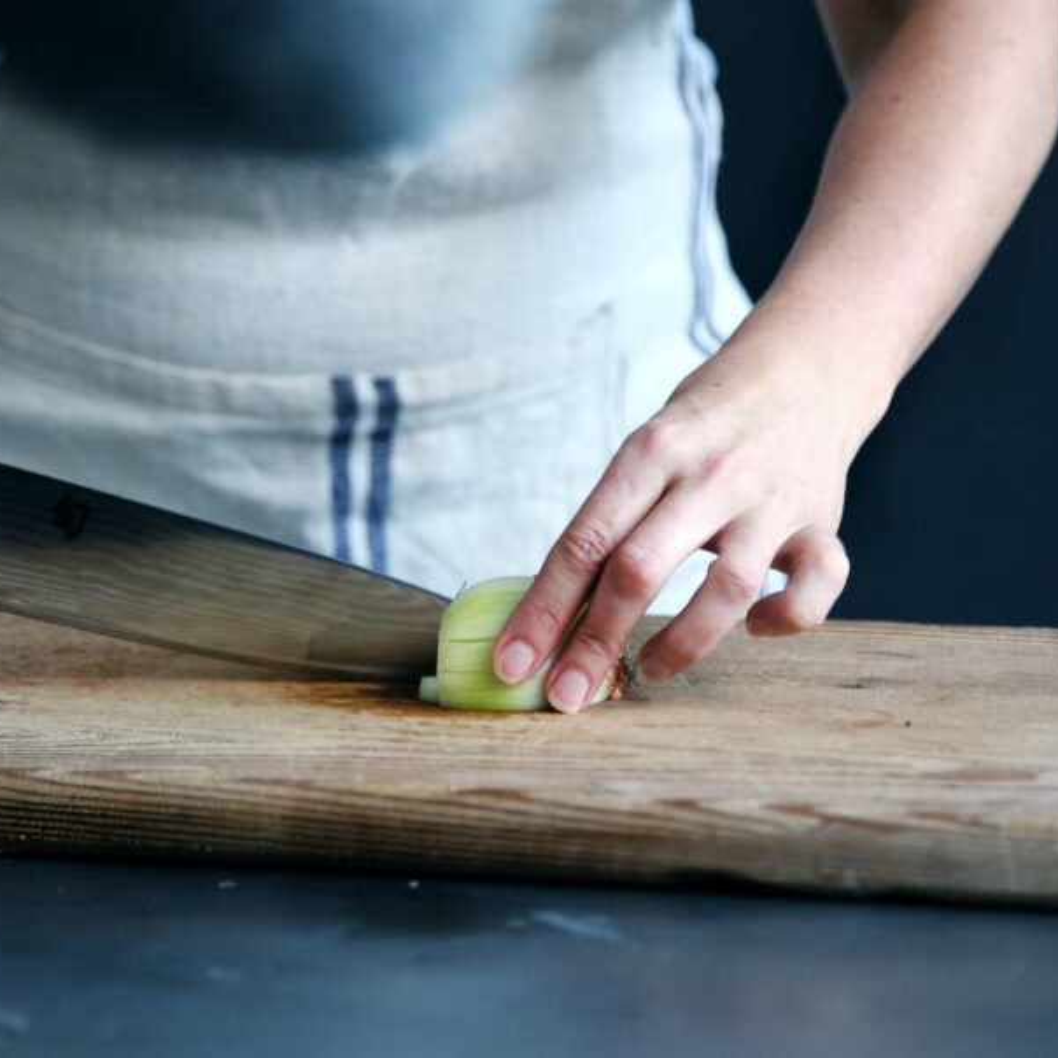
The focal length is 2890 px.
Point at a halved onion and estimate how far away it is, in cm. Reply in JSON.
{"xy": [475, 655], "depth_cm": 102.8}
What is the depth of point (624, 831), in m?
0.895
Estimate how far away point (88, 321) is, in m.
1.253
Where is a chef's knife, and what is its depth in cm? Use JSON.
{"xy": [162, 573], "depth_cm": 108.9}
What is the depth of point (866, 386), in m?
1.120
